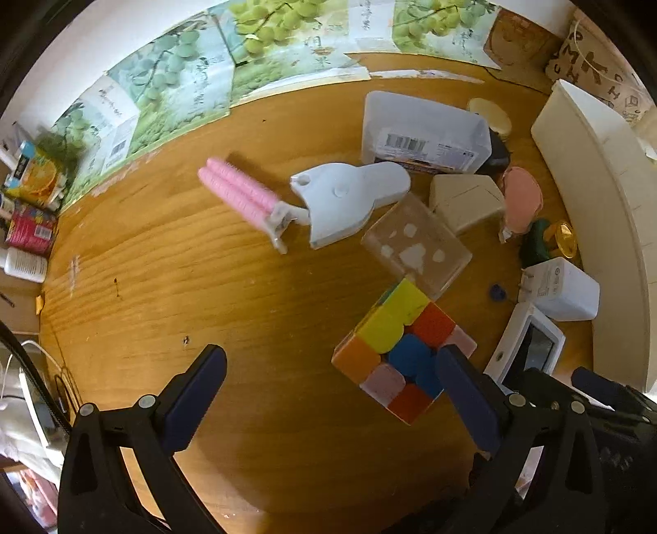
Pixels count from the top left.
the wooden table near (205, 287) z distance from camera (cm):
17.7
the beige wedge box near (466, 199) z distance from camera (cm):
15.3
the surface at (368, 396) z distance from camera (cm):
15.7
